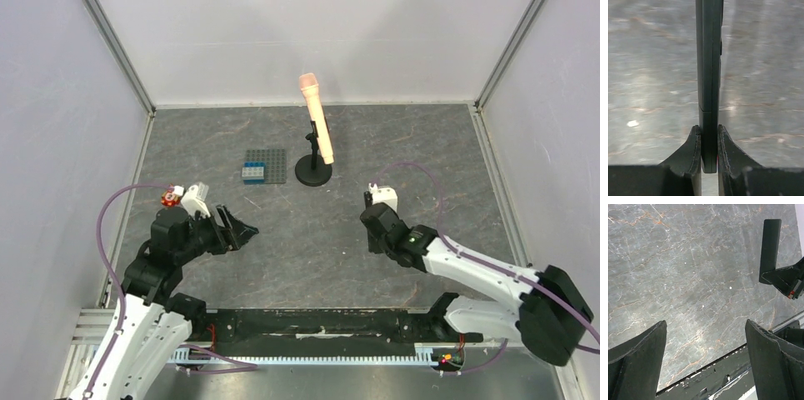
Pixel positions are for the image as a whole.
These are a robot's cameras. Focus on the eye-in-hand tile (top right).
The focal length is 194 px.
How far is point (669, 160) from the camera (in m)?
0.082
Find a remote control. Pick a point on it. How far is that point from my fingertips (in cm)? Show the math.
Where the fingertips would meet: pixel (710, 130), depth ≈ 14.9 cm
Remote control: pixel (709, 67), depth ≈ 9.9 cm
Forward = object depth - fingertip depth = 9.9 - 14.9 = -5.0 cm
Right of the fingertips ≈ 0.0 cm
Down from the fingertips ≈ -3.8 cm
Straight-line distance = √(forward² + right² + down²) = √((-5.0)² + 0.0² + (-3.8)²) = 6.3 cm
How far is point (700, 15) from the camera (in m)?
0.087
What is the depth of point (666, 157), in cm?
20.8
